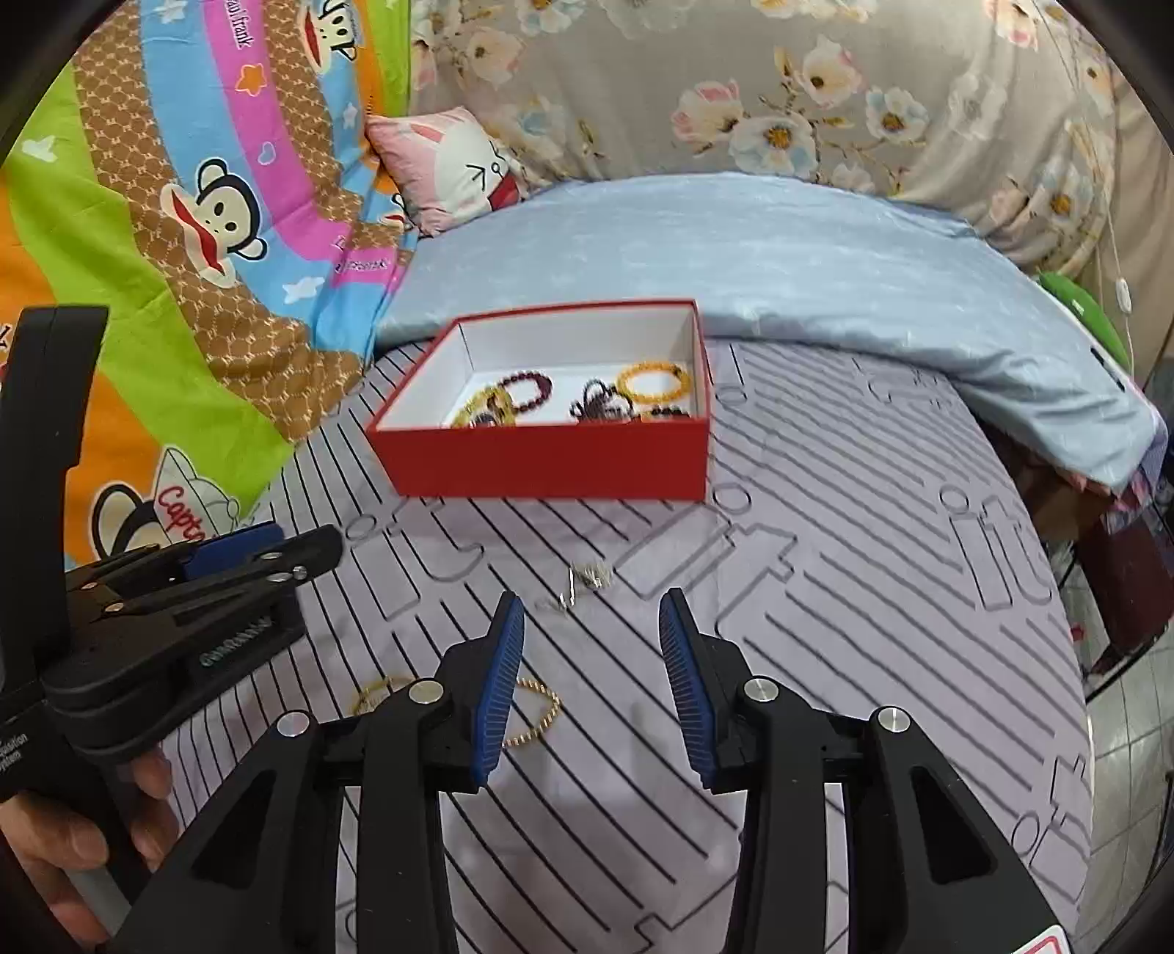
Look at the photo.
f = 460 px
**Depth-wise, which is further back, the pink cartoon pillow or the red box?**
the pink cartoon pillow

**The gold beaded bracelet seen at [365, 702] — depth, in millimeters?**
218 millimetres

